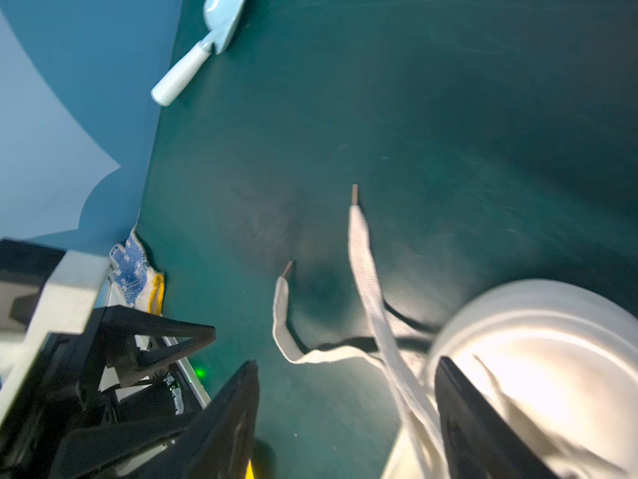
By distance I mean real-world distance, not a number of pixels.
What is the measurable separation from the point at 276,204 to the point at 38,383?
0.644 feet

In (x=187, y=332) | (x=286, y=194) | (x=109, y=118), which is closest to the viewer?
(x=187, y=332)

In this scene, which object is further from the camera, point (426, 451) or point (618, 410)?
point (426, 451)

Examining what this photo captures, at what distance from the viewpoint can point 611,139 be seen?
12.7 centimetres

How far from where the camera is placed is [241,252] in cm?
33.2

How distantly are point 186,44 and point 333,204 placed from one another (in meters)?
0.33

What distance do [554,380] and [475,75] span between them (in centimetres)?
16.9

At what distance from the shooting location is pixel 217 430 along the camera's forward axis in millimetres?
78

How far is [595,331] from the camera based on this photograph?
10.9 cm

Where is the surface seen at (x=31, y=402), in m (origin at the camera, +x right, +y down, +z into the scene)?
(-0.150, 0.079, 0.163)

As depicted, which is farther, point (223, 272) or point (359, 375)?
point (223, 272)

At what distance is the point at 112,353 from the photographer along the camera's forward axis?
0.22 m

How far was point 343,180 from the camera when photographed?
23.5 centimetres

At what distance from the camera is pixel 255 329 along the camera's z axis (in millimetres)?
326

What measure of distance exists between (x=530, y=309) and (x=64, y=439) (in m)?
0.24

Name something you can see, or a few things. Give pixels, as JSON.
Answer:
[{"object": "laces", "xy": [364, 266]}]

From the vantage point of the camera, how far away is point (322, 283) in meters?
0.26

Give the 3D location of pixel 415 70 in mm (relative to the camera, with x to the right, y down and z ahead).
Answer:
(73, -119, 188)
